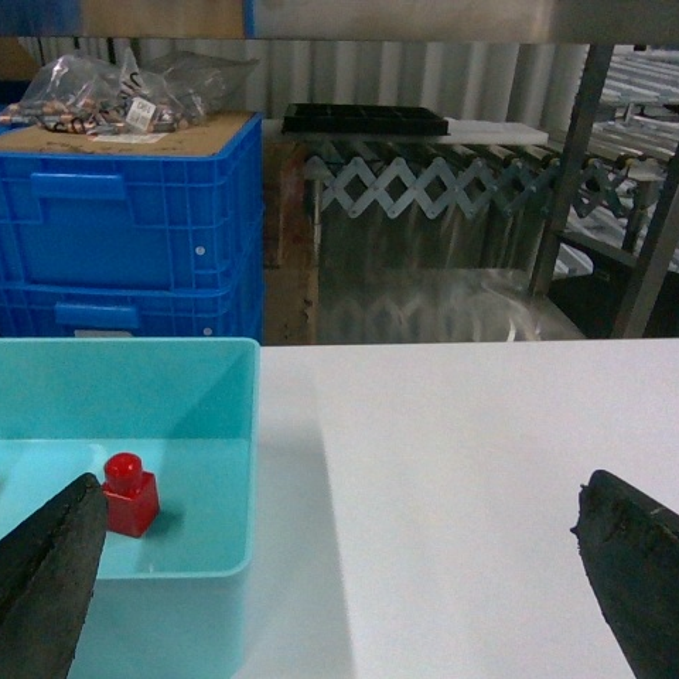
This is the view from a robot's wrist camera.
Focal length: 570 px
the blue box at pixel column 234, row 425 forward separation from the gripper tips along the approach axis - 12.7 inches.
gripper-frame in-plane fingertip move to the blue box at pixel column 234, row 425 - 2.3 inches left, then 9.2 inches down.
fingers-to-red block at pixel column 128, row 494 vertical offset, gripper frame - 8.3 inches down.
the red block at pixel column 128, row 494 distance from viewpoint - 15.4 inches.
